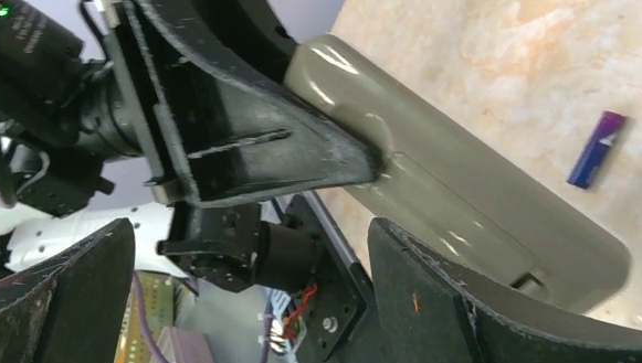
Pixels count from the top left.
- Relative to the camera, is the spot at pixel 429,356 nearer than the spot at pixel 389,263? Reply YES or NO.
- YES
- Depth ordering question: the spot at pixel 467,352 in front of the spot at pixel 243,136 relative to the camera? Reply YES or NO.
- YES
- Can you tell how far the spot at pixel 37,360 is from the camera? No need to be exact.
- 78 millimetres
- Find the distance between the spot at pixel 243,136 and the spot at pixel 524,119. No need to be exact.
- 212 millimetres
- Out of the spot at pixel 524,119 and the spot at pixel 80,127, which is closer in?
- the spot at pixel 80,127
